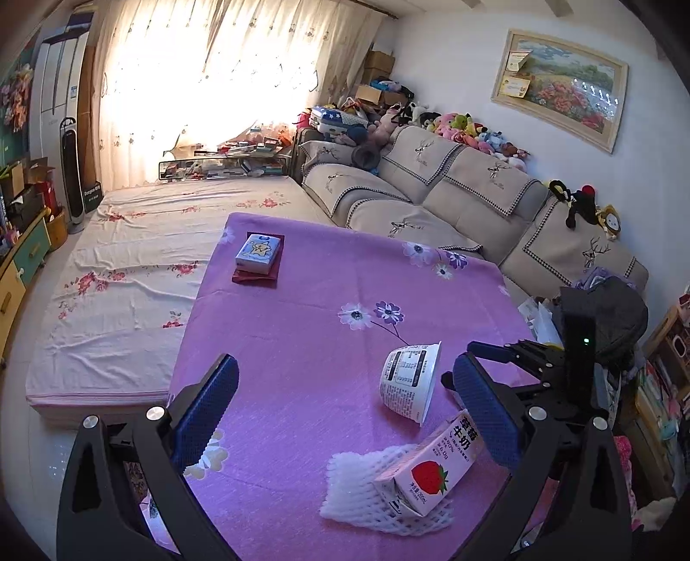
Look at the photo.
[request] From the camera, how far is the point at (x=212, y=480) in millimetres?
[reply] 167 millimeters
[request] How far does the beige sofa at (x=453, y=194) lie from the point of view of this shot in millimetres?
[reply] 1572 millimeters
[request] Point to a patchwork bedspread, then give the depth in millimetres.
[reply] Not visible
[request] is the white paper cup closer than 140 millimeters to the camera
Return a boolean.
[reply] False
